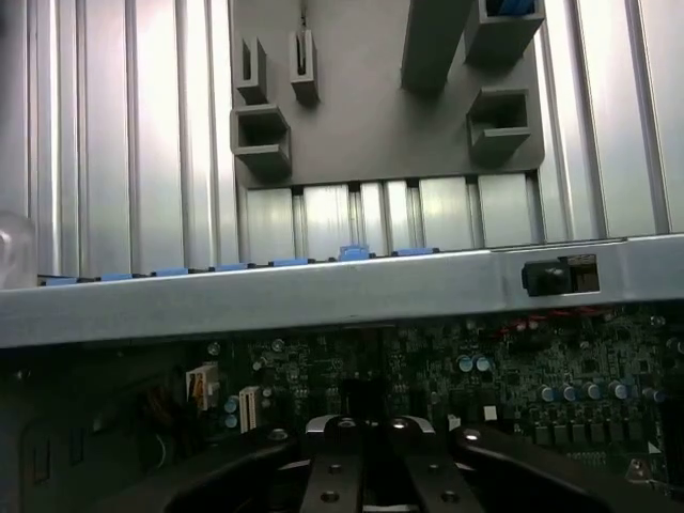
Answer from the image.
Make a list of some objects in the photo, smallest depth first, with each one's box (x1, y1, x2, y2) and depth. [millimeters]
silver metal chassis: [0, 235, 684, 347]; 110 mm
green circuit board: [220, 307, 679, 476]; 247 mm

